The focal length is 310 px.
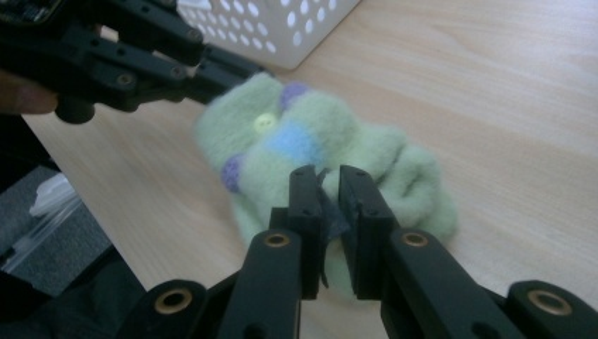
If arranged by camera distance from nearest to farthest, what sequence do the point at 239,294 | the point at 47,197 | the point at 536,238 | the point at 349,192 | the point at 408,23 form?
the point at 239,294, the point at 349,192, the point at 536,238, the point at 408,23, the point at 47,197

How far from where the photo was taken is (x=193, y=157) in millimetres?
221

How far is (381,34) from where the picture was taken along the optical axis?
23.6 cm

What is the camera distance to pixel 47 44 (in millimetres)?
121

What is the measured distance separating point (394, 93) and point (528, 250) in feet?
0.377

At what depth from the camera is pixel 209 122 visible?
0.435 feet

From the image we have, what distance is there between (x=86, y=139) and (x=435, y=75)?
290mm

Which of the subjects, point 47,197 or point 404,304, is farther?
point 47,197

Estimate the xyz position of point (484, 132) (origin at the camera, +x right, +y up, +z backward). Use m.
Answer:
(0.102, 0.020, -0.168)

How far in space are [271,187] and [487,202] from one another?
0.111m

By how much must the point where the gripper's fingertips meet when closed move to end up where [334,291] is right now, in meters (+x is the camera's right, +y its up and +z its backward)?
(0.009, -0.051, -0.033)

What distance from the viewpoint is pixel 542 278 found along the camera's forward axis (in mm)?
125

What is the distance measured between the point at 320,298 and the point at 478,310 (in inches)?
4.18

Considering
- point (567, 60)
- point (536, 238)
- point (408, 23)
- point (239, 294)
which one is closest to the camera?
point (239, 294)

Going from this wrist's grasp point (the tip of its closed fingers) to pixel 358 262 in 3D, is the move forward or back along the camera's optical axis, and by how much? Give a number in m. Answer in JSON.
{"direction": "back", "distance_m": 0.037}

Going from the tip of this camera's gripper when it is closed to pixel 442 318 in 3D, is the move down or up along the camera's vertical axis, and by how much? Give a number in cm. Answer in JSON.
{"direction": "down", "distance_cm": 1.7}

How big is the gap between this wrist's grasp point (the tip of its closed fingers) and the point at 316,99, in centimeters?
3.3

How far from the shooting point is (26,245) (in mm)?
1217

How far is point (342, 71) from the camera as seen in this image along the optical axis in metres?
0.226

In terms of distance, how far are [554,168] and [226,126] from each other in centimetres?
15.6

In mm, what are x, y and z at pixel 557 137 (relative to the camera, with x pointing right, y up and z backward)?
(132, 16, -155)

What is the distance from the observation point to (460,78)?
19.2cm

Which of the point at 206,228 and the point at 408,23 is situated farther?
the point at 408,23

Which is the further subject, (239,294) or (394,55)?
(394,55)

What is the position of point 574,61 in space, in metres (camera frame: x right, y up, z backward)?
(0.159, 0.062, -0.176)

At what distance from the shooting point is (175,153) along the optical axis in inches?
9.01

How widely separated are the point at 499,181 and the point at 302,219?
0.414 feet
